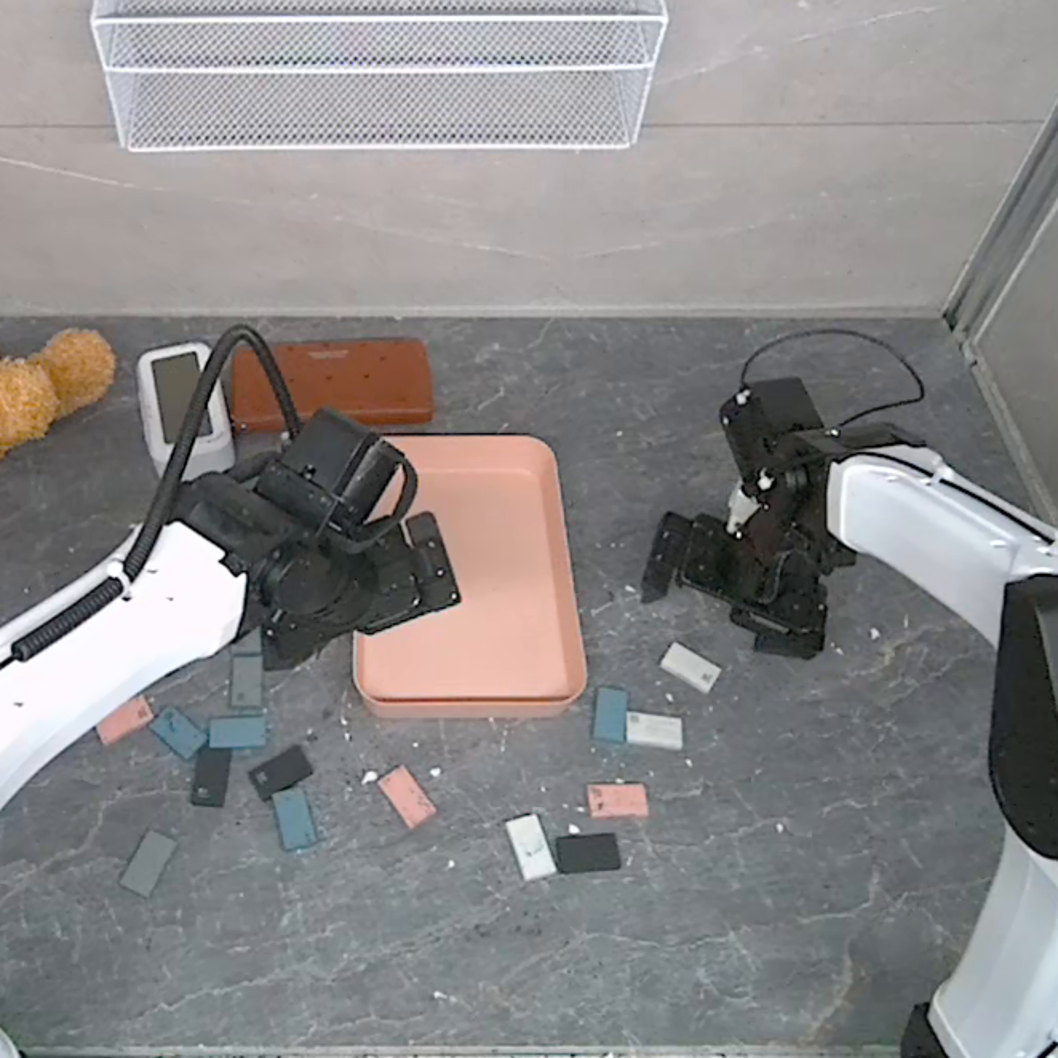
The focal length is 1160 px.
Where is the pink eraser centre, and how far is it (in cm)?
(408, 798), 89.9 cm
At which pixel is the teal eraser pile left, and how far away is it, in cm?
(173, 729), 93.3 cm
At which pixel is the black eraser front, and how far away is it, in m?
(574, 851), 0.887 m
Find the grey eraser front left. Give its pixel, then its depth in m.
(147, 860), 0.874 m
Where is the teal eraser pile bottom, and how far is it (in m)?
(296, 822), 0.889 m
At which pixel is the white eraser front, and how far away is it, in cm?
(526, 836), 88.1 cm
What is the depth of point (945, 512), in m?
0.63
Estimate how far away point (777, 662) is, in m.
0.98
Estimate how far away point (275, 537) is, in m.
0.61
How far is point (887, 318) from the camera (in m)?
1.25
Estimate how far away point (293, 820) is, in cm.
89.1
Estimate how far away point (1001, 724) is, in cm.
55.2
